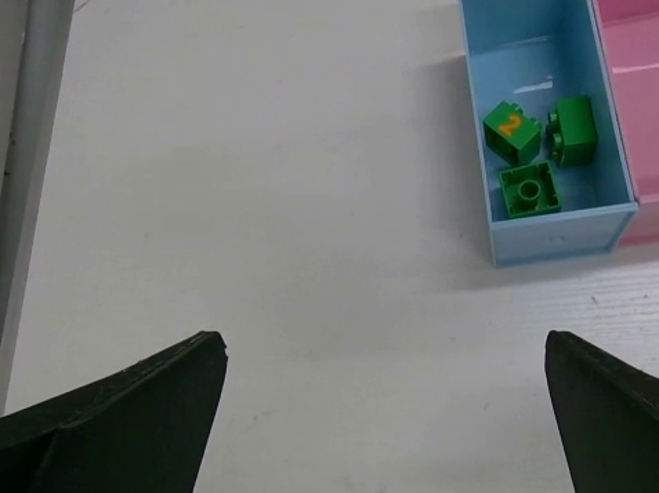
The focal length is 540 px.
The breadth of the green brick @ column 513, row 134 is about 2.8 centimetres.
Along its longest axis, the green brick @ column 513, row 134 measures 4.2 centimetres.
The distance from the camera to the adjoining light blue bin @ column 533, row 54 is 37.7 centimetres.
